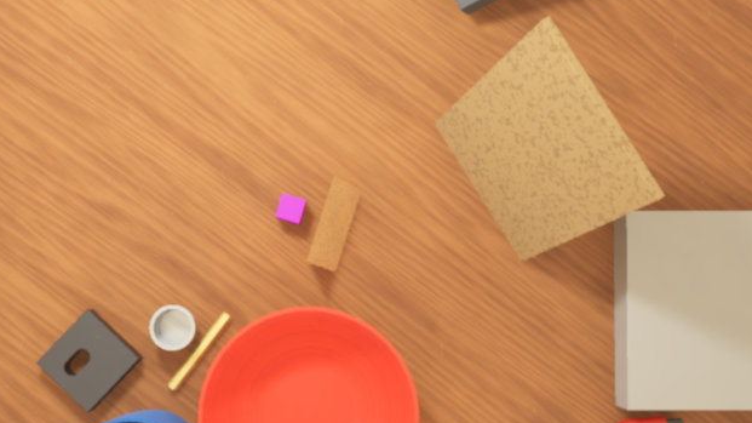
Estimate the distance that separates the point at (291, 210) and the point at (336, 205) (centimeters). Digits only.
3.8
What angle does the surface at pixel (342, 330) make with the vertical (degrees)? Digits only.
34
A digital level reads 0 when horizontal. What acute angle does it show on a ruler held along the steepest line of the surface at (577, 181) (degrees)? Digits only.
71
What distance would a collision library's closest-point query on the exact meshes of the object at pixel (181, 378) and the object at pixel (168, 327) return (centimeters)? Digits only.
0.6
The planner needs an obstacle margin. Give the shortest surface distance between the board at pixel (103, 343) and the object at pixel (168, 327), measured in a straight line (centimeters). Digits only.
2.0
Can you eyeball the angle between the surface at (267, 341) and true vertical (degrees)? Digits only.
39
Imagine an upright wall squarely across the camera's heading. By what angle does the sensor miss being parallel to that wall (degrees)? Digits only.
84
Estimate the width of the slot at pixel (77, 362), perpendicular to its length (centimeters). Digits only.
1.4
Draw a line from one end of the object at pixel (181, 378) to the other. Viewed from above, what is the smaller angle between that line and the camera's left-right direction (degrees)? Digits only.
53
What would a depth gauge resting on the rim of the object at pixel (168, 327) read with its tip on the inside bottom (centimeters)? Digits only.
2.0
